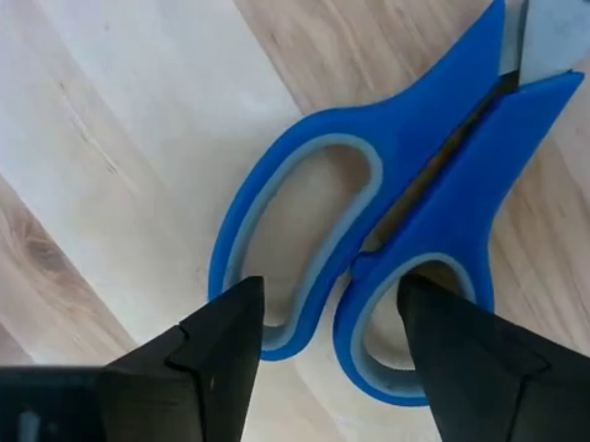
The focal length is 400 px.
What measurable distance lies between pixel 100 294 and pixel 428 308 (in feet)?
0.31

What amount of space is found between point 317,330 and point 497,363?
0.189 feet

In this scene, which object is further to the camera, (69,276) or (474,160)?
(69,276)

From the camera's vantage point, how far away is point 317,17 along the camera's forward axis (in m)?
0.09

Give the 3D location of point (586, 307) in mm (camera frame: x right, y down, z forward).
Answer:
(73, 22, 98)

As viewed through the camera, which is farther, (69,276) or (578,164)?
(69,276)

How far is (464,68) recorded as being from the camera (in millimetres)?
80

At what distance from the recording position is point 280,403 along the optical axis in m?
0.12

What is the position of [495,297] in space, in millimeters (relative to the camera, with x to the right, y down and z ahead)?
(52, 20, 101)

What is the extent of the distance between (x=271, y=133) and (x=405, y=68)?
34 millimetres

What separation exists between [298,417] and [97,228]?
0.277 feet

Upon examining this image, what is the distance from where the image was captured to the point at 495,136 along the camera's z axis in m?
0.08

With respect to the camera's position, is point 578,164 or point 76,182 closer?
point 578,164

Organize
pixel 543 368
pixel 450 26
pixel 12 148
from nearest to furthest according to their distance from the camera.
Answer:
pixel 543 368, pixel 450 26, pixel 12 148

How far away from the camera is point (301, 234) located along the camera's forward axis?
0.341 ft

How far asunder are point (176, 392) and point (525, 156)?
0.08 metres

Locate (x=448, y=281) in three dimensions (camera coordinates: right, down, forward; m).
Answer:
(0.039, 0.015, 0.099)

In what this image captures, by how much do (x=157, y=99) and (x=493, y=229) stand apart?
87 millimetres

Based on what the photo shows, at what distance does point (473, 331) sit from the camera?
2.79 inches

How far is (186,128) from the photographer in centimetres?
9.9

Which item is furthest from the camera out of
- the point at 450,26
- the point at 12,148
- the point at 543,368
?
the point at 12,148

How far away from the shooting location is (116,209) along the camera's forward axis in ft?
0.36

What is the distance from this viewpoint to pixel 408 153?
0.282 ft
